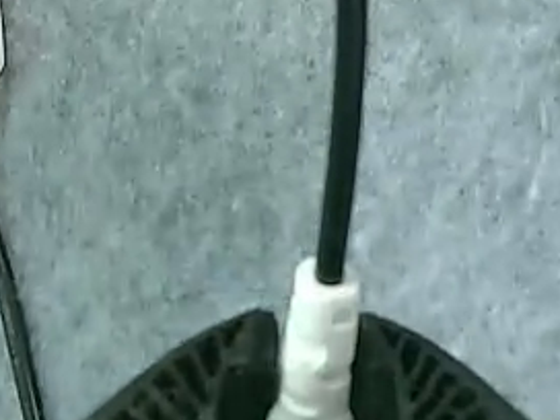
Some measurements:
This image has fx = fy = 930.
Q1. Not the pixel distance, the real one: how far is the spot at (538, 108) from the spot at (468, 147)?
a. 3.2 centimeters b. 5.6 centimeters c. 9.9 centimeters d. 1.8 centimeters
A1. d. 1.8 centimeters

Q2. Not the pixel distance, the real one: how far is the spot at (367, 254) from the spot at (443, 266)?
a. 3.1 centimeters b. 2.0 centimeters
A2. b. 2.0 centimeters

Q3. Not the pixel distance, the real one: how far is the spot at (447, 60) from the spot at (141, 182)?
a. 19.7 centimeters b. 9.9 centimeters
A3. b. 9.9 centimeters

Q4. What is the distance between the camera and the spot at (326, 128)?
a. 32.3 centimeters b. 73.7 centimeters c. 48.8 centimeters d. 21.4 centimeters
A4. d. 21.4 centimeters

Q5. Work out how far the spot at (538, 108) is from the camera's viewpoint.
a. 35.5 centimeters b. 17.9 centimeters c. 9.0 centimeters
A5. b. 17.9 centimeters

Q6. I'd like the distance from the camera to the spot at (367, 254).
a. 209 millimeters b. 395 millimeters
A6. a. 209 millimeters

